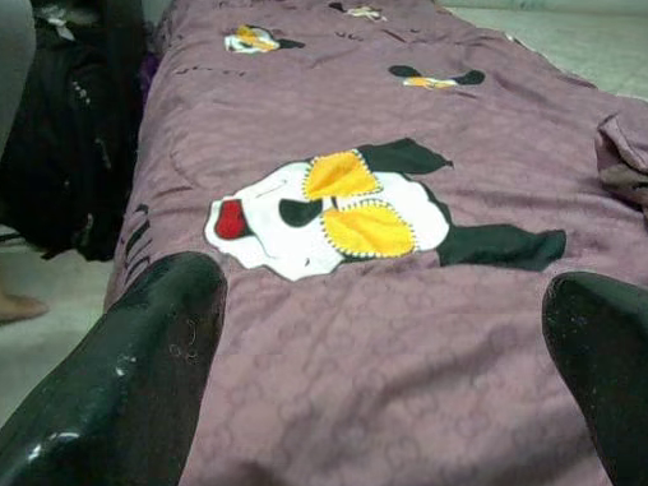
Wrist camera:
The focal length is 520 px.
the blanket seen at [390, 329] distance from lens: 271 millimeters
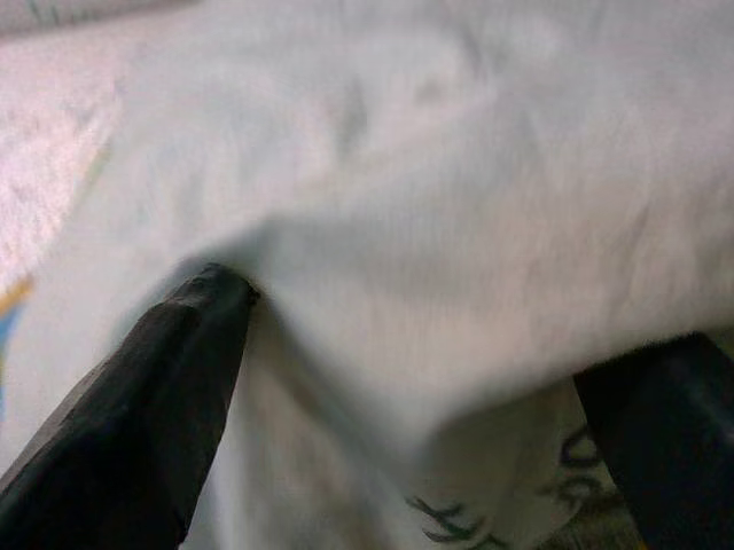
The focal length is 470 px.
the pillow seen at [435, 205] distance from lens: 75 millimeters
